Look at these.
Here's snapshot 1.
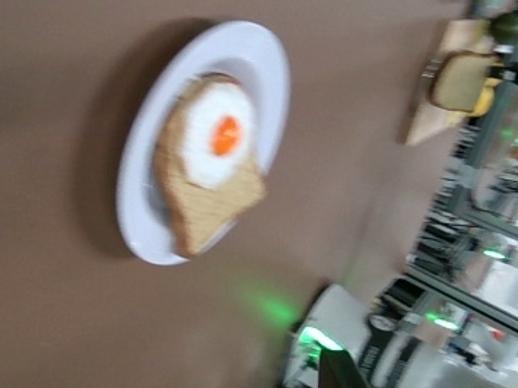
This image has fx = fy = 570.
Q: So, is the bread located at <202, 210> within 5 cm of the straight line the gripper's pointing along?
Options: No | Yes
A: Yes
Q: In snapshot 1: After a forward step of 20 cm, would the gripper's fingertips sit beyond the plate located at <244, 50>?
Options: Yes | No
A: No
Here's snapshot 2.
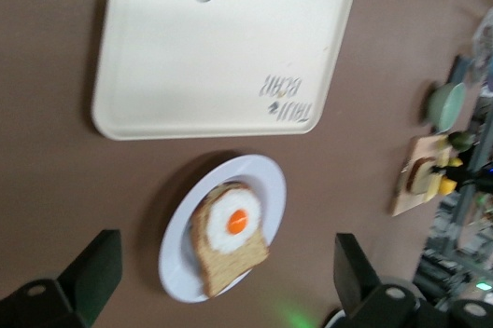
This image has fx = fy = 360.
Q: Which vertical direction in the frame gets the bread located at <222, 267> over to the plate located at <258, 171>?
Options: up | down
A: up
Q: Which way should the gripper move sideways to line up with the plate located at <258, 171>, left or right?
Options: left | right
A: right
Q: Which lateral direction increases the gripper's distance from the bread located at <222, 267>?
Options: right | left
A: right
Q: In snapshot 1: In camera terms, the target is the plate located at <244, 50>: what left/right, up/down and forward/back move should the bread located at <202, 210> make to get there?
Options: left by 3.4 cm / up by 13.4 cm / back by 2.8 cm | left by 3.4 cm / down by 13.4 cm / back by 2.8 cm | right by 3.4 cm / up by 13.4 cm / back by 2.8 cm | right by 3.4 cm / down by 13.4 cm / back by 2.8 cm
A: right by 3.4 cm / up by 13.4 cm / back by 2.8 cm
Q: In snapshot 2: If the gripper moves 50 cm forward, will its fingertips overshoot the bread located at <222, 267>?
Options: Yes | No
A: Yes
